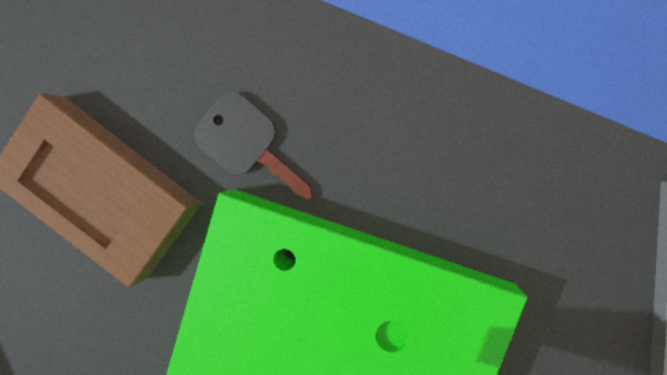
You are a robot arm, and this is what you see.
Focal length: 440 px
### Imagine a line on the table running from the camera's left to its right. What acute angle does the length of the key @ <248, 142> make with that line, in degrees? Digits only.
40

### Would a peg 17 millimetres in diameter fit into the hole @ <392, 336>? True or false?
false

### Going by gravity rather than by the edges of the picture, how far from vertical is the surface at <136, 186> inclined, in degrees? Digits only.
90

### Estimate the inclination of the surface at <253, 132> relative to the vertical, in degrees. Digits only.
90

